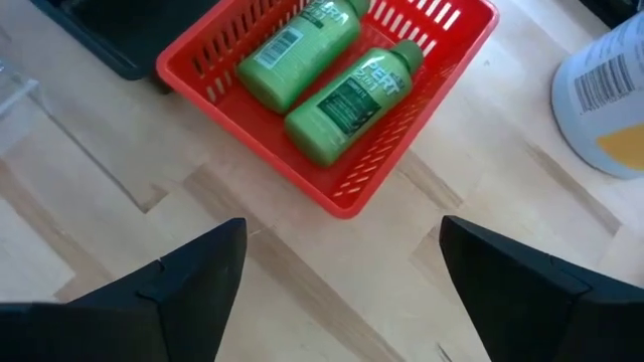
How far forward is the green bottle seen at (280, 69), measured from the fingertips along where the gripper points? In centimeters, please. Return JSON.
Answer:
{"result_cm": 9.7}
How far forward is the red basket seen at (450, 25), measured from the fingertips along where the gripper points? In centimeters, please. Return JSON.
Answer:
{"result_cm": 12.8}
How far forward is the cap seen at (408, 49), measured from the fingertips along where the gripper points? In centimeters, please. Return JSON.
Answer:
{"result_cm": 12.5}
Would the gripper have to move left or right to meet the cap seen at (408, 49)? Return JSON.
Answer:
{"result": "right"}
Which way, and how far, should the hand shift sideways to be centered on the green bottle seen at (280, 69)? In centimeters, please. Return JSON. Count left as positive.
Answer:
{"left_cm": 3.2}
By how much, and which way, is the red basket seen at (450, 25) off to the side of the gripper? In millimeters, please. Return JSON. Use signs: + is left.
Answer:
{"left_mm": -70}
